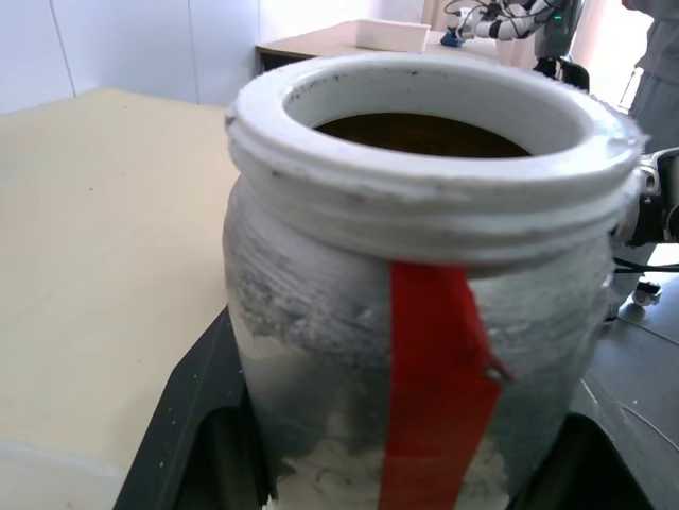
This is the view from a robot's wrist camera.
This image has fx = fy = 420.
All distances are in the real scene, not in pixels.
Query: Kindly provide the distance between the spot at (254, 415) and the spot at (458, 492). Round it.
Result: The distance is about 3 cm.
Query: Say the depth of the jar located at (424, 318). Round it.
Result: 5 cm.
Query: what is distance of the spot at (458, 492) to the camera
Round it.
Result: 6 cm from the camera.
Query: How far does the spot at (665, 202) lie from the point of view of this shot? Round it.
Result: Approximately 28 cm.
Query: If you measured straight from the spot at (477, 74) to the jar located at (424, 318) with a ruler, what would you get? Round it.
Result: They're about 4 cm apart.
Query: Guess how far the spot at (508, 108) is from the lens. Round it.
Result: It's 6 cm away.
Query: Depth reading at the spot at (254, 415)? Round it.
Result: Approximately 6 cm.
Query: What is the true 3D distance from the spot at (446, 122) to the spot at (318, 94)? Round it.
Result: Around 2 cm, point to point.
